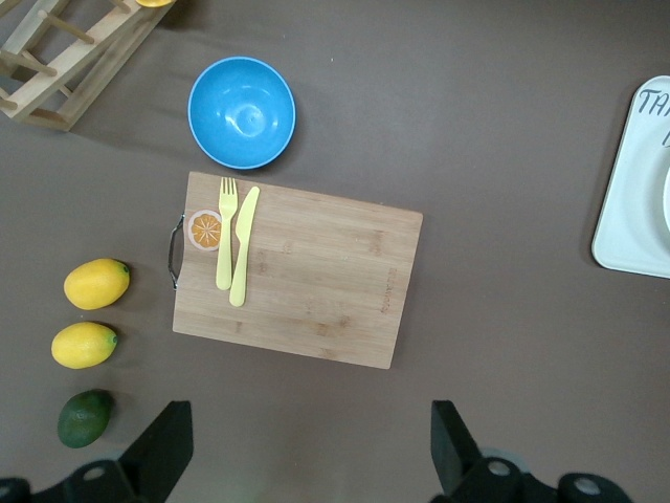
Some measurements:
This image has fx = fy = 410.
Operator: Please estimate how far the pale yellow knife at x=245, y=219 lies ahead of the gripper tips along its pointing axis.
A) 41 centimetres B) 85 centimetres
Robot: A) 41 centimetres
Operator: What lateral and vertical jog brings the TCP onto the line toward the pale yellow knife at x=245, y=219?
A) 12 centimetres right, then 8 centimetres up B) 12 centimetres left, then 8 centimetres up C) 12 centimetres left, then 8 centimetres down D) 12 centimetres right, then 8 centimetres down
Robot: B) 12 centimetres left, then 8 centimetres up
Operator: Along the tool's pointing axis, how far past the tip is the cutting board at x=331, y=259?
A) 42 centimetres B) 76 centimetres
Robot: A) 42 centimetres
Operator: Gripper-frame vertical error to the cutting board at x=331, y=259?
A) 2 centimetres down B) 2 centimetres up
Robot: B) 2 centimetres up
